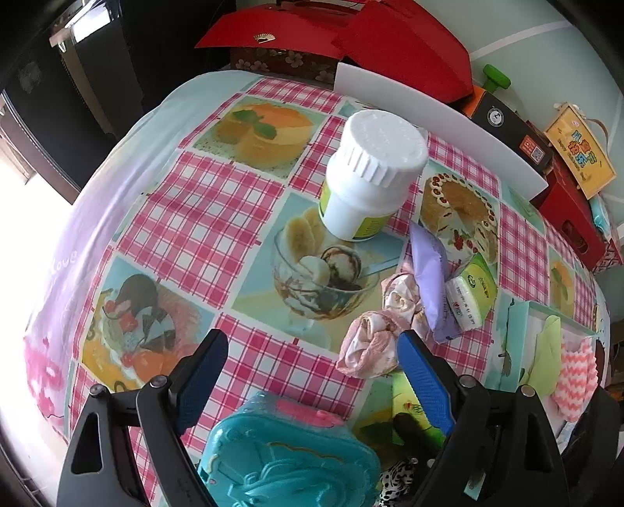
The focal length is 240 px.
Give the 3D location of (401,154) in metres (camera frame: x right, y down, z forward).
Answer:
(0.047, -0.060, 0.109)

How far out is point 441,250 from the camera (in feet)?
0.541

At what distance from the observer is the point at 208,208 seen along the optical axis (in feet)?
0.638

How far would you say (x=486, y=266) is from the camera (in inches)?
7.12

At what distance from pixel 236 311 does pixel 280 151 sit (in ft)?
0.523

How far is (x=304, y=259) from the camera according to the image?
0.192 metres

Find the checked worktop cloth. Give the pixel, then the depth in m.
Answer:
(203,218), 0.190 m

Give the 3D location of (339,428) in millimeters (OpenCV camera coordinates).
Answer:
(16, 87, 108)

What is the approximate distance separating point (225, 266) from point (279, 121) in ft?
0.576

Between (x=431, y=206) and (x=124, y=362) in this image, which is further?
(x=431, y=206)

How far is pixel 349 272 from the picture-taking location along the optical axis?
194mm

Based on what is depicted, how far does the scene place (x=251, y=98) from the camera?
24.4 centimetres

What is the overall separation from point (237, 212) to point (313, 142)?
4.42 inches

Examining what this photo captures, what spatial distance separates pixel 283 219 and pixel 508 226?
279 millimetres

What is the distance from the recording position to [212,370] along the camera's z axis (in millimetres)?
92

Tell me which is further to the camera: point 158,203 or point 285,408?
point 158,203

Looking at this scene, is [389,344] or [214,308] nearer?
[389,344]

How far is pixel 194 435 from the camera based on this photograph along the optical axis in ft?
0.458
